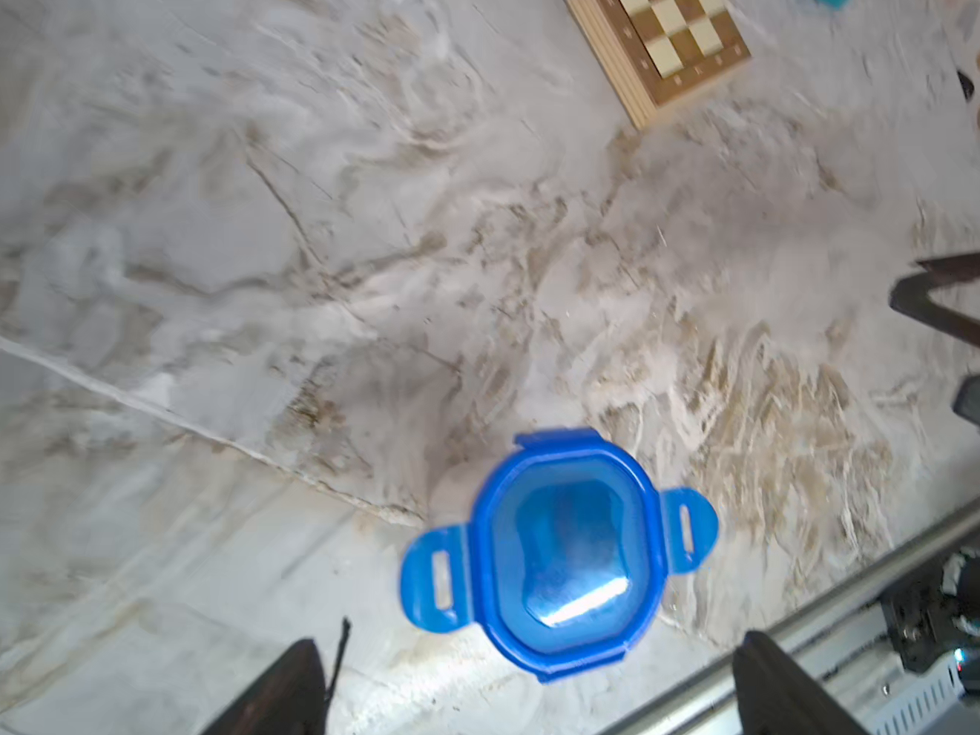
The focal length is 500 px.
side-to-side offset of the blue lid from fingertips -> right by 1.5 centimeters
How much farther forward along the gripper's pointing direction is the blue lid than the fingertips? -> 8.5 centimeters
